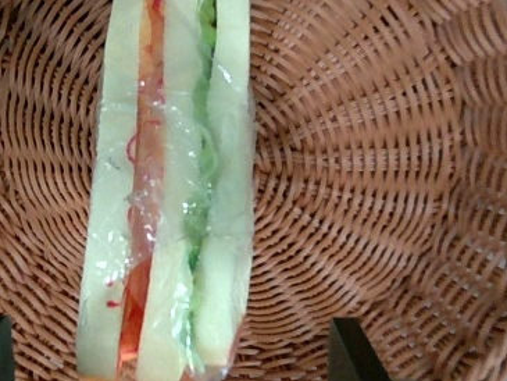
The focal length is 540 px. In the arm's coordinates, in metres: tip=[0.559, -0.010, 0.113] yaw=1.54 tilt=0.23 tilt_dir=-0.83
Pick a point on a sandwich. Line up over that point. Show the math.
Sandwich: pixel (171, 173)
Where the gripper would land: (175, 324)
Error right in the image ≈ -0.002 m
Error up in the image ≈ 0.045 m
Image right, in the arm's axes = (cos(yaw), sin(yaw)) = (cos(1.54), sin(1.54)) = (0.031, 1.000)
Image up, in the arm's axes = (-sin(yaw), cos(yaw)) = (-1.000, 0.031)
Move = error right * image right + error up * image up = -0.002 * (0.031, 1.000) + 0.045 * (-1.000, 0.031) = (-0.045, -0.001) m
Goal = tip + move = (0.559, -0.010) + (-0.045, -0.001) = (0.514, -0.011) m
Length of the move = sqrt((-0.045)^2 + (-0.001)^2) = 0.045 m
Lined up already (within 0.02 m)? 0.045 >= 0.02, so no
